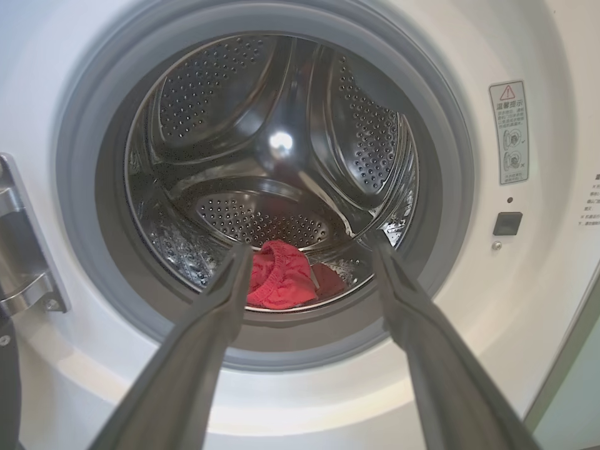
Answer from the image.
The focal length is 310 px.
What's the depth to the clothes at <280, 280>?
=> Approx. 412 millimetres
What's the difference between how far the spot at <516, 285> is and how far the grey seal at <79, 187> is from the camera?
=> Approx. 41 millimetres
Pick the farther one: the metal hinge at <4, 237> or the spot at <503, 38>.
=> The metal hinge at <4, 237>
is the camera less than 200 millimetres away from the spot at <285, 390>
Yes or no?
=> No
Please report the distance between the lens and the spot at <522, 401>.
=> Approx. 340 millimetres
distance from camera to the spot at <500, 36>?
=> Approx. 184 millimetres
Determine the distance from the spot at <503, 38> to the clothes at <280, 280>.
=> Approx. 339 millimetres
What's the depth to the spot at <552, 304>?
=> Approx. 272 millimetres
